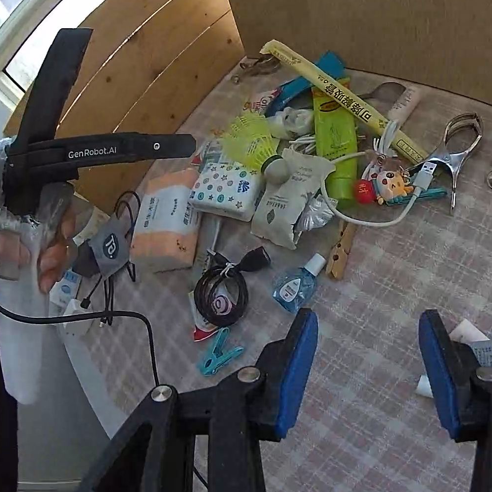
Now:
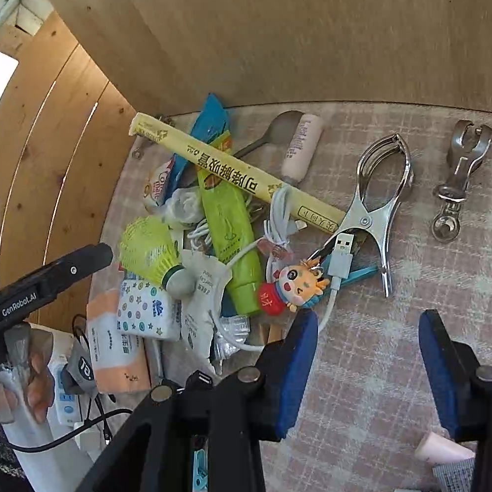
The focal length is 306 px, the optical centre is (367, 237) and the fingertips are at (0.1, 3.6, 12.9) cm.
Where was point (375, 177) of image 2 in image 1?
[453, 139]
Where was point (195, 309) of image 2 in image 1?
[287, 190]
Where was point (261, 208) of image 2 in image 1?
[364, 135]
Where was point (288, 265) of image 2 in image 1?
[386, 170]
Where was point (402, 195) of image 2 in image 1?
[472, 152]
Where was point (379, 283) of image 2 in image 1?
[446, 202]
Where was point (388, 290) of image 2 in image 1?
[453, 206]
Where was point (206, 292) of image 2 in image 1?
[302, 180]
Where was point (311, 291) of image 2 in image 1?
[400, 191]
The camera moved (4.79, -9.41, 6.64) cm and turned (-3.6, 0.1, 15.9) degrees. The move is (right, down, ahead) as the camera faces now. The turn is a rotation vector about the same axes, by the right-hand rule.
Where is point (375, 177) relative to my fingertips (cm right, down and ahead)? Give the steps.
Match in image 1: (453, 139)
Lens distortion: too large to triangulate
Depth by eye: about 21.7 cm
Right of the camera = (x - centre x) * depth / focal length = (375 - 367) * 21.7 / 306 = 0.6 cm
Down from the camera = (y - centre y) * depth / focal length = (177 - 237) * 21.7 / 306 = -4.3 cm
From the fingertips = (right, down, depth) - fingertips = (0.6, -4.3, 21.7) - (0.1, 3.6, 12.9) = (0.5, -7.9, 8.8) cm
Would the fingertips close on that exact spot? no
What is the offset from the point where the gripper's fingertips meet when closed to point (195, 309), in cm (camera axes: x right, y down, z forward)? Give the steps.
Match in image 1: (287, 190)
Lens distortion: too large to triangulate
Depth by eye: about 20.5 cm
Right of the camera: about -13.3 cm
Down from the camera: about 5.6 cm
From the fingertips = (right, down, depth) - fingertips = (-13.3, 5.6, 20.5) - (0.1, 3.6, 12.9) = (-13.4, 2.0, 7.6) cm
Would the fingertips close on that exact spot? no
